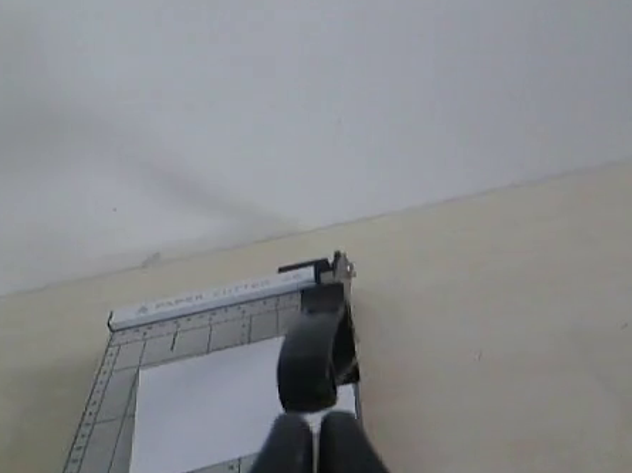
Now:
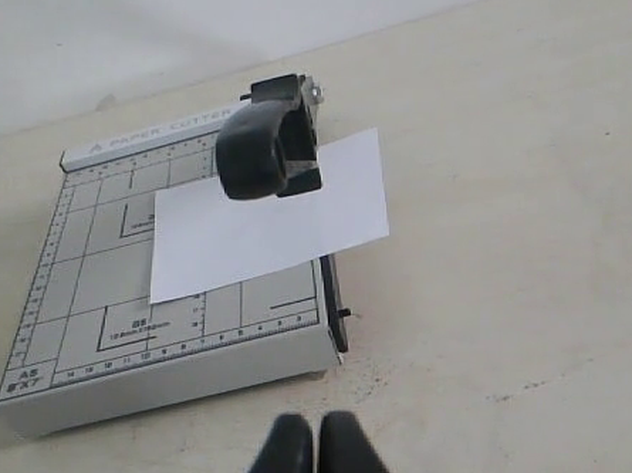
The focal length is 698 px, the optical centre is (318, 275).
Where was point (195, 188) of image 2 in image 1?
[234, 354]
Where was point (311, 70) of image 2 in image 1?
[345, 246]
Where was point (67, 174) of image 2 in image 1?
[113, 332]
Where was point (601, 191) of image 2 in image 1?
[619, 380]
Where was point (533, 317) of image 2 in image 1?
out of view
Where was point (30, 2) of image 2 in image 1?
[95, 173]
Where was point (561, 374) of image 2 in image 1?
out of view
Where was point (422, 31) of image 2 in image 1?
[447, 212]
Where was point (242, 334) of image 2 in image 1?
out of view
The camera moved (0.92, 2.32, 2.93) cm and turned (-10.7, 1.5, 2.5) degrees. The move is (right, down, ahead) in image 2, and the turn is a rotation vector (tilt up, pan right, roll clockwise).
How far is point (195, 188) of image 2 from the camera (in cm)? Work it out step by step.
Match in image 1: (234, 354)
Lens distortion: small
Corrected for the turn = (234, 354) rotated by (10.7, -1.5, -2.5) degrees = (216, 227)
Shift in y = 227 - 188 = 39 px
Pixels from centre = 227 - 275 = -48 px
Depth = (focal length * move down - pixels from centre * move ahead) / shift = (698 * 2.32 - (-48) * 2.93) / 39 = (1619.36 - (-140.64)) / 39 = 1760 / 39 = 45.1 cm
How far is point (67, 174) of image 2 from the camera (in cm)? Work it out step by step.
Match in image 1: (113, 332)
Lens distortion: small
Corrected for the turn = (113, 332) rotated by (10.7, -1.5, -2.5) degrees = (93, 211)
Shift in y = 211 - 174 = 37 px
Pixels from centre = 211 - 275 = -64 px
Depth = (focal length * move down - pixels from centre * move ahead) / shift = (698 * 2.32 - (-64) * 2.93) / 37 = (1619.36 - (-187.52)) / 37 = 1806.88 / 37 = 48.8 cm
